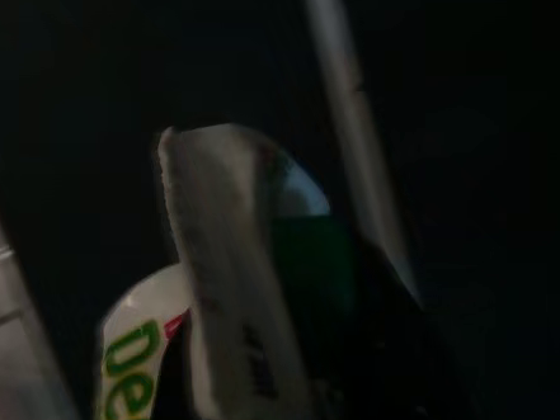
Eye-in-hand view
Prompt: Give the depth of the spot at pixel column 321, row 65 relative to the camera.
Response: Looks like 573 mm.

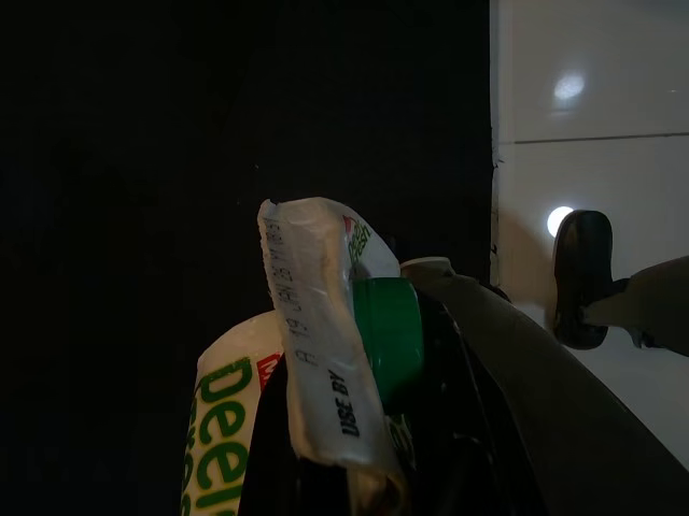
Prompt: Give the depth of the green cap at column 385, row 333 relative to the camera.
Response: Looks like 79 mm.

